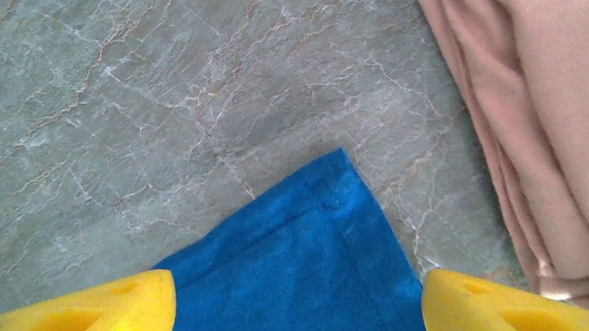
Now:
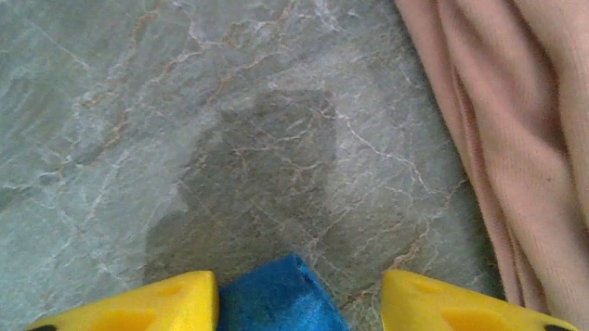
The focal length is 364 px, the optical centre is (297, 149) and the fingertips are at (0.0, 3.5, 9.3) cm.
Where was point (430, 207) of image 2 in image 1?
[439, 125]
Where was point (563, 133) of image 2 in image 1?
[519, 59]
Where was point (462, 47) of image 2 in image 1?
[453, 11]
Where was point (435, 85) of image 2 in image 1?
[439, 41]
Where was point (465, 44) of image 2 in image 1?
[455, 9]
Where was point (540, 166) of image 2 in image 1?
[505, 82]
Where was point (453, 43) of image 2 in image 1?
[448, 9]
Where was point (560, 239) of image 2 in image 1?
[528, 136]
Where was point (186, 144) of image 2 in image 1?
[276, 80]
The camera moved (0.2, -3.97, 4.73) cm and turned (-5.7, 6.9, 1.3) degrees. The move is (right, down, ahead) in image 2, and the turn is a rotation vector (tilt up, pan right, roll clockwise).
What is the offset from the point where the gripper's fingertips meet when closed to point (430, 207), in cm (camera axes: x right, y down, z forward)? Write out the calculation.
In image 1: (439, 125)
Lens distortion: small
With the camera's turn undone = (439, 125) rotated by (5.7, -6.9, -1.3) degrees = (391, 87)
Disparity in y = 87 - 207 = -120 px
Pixels from centre = 87 - 149 = -62 px
Depth = (focal length · move down - pixels from centre · move ahead) / disparity = (364 · (-3.97) - (-62) · 4.73) / (-120) = (-1445.08 - (-293.26)) / (-120) = -1151.82 / (-120) = 9.6 cm
Right of the camera = (x - centre x) · depth / focal length = (430 - 297) · 9.6 / 364 = 3.5 cm
Down from the camera = (y - centre y) · depth / focal length = (207 - 149) · 9.6 / 364 = 1.5 cm
Offset = (right, down, depth) - fingertips = (3.5, 1.5, 9.6) - (0.0, 3.5, 9.3) = (3.5, -2.0, 0.3) cm
Between the fingers? maybe
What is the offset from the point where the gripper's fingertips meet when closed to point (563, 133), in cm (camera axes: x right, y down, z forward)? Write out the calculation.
In image 1: (519, 59)
Lens distortion: small
With the camera's turn undone = (519, 59) rotated by (5.7, -6.9, -1.3) degrees = (466, 22)
Disparity in y = 22 - 133 = -111 px
Pixels from centre = 22 - 149 = -127 px
Depth = (focal length · move down - pixels from centre · move ahead) / disparity = (364 · (-3.97) - (-127) · 4.73) / (-111) = (-1445.08 - (-600.71)) / (-111) = -844.37 / (-111) = 7.6 cm
Right of the camera = (x - centre x) · depth / focal length = (563 - 297) · 7.6 / 364 = 5.6 cm
Down from the camera = (y - centre y) · depth / focal length = (133 - 149) · 7.6 / 364 = -0.3 cm
Offset = (right, down, depth) - fingertips = (5.6, -0.3, 7.6) - (0.0, 3.5, 9.3) = (5.6, -3.8, -1.7) cm
Between the fingers? no
